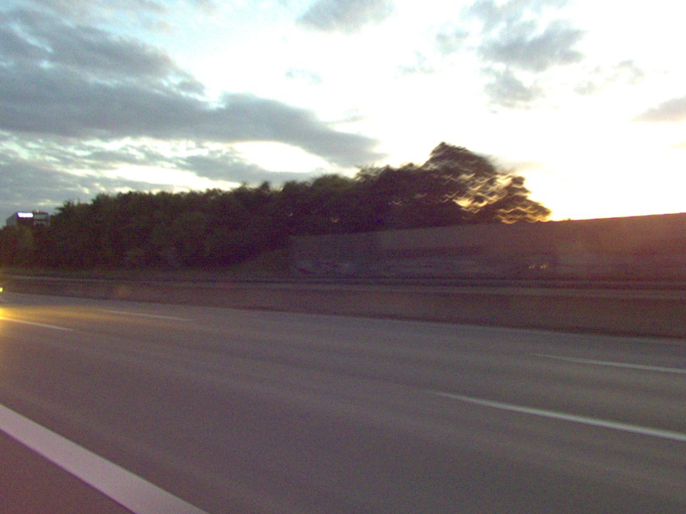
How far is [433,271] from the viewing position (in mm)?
40910

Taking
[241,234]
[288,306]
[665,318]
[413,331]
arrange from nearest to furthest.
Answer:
[665,318] < [413,331] < [288,306] < [241,234]

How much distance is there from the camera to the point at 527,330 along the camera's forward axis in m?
13.2

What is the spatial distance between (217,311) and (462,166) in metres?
39.8

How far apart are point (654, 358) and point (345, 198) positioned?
168 feet

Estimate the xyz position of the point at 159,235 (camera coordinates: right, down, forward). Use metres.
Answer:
(-27.93, -3.22, 77.23)

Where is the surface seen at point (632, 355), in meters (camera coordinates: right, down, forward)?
(5.12, 1.69, 9.06)

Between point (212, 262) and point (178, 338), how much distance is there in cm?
5469

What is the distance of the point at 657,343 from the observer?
10593 mm

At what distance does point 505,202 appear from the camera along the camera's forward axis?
46811 millimetres

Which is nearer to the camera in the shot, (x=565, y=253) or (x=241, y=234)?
(x=565, y=253)

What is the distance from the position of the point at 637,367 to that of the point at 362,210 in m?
49.8

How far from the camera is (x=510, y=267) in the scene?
3662 centimetres

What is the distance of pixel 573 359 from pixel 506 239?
1159 inches

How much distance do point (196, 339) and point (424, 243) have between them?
31.2 meters

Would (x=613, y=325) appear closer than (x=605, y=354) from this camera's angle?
No

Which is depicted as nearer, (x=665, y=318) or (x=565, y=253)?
(x=665, y=318)

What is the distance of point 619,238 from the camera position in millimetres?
32074

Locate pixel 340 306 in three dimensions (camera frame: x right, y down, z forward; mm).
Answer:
(-72, 1664, 17648)

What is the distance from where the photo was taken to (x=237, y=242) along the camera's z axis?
64519 mm

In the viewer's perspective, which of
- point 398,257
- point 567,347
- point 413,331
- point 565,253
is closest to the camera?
point 567,347

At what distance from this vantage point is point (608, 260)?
3249 cm

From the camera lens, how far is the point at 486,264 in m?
37.8
